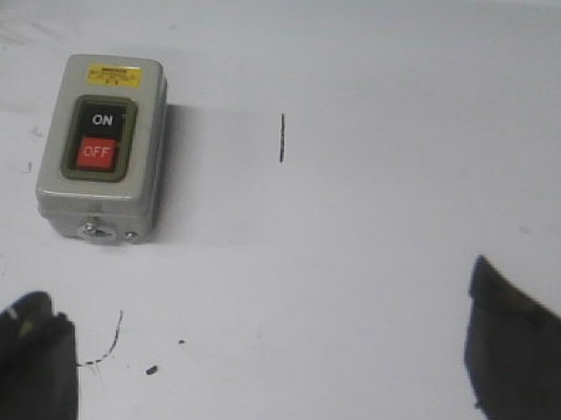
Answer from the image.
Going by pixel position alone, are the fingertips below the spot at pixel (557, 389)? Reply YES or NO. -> NO.
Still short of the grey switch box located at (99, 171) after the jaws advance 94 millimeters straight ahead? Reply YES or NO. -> YES.
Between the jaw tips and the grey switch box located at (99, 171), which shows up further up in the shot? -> The grey switch box located at (99, 171).
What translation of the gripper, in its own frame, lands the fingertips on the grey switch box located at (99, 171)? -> 8.4 centimeters left; 4.3 centimeters down; 19.5 centimeters forward.
